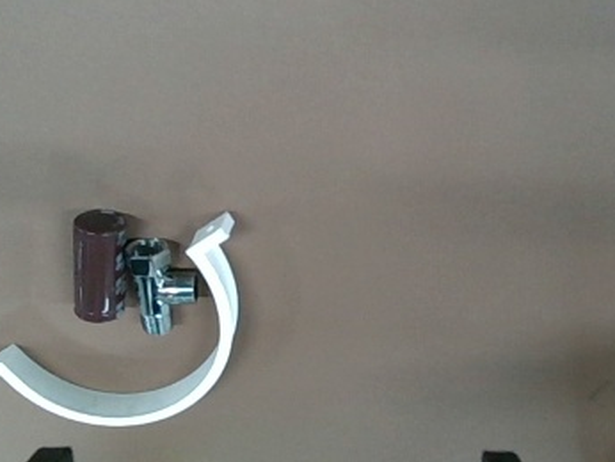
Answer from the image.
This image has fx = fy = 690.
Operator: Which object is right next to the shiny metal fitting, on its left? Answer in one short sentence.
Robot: The dark brown object is right next to the metal fitting, on its left.
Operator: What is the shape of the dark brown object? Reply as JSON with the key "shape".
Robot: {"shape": "cylinder"}
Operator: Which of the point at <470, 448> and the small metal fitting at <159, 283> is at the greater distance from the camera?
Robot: Checking the point at <470, 448> against the small metal fitting at <159, 283>, the farther from the camera turns out to be the point at <470, 448>.
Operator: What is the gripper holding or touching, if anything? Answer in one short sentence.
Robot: The gripper isn't holding or touching any object.
